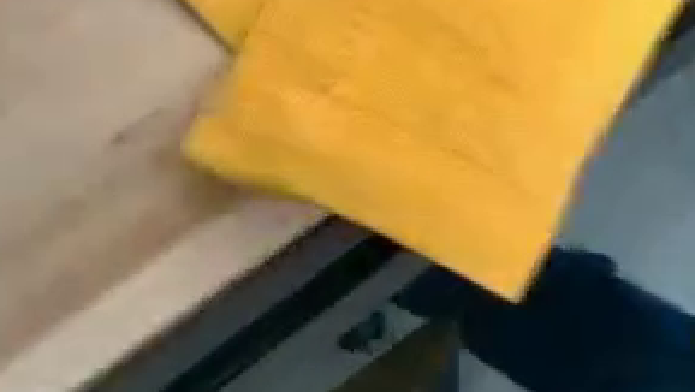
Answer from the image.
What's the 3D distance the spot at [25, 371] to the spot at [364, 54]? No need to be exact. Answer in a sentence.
My estimate is 61mm.

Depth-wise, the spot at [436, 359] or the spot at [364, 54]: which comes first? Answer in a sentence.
That would be the spot at [436, 359].

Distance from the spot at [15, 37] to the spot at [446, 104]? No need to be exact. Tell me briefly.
~55mm

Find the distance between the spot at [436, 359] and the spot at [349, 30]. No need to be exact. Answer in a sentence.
It comes to 51mm.

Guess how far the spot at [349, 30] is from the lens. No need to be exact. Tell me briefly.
About 114mm from the camera.

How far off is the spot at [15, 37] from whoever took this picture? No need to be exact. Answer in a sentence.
It's 98mm away.

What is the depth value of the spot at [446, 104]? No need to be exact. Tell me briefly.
116mm.

